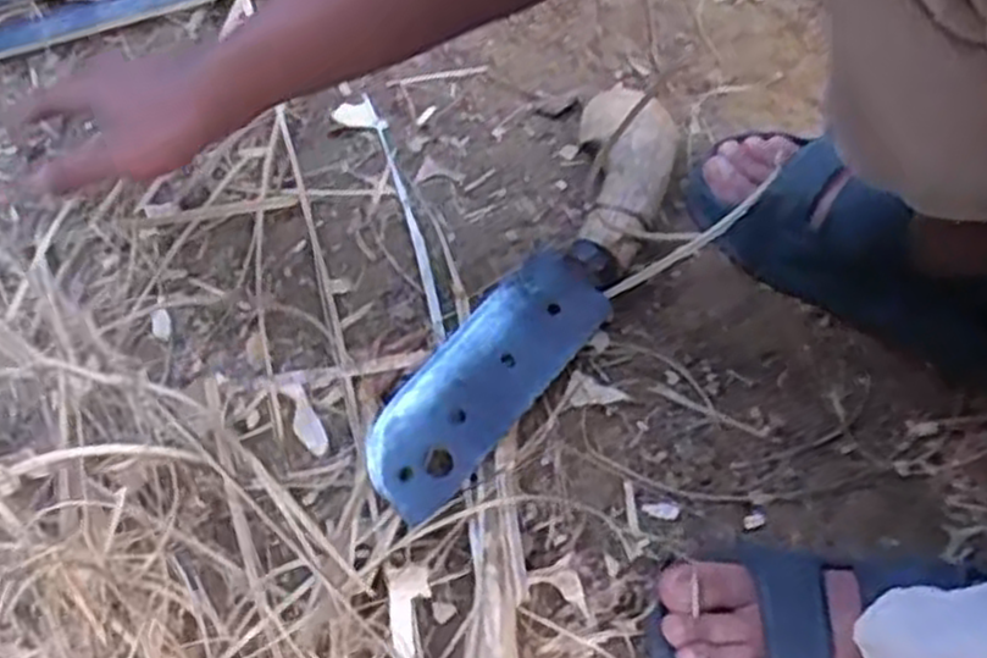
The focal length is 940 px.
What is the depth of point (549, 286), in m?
0.64
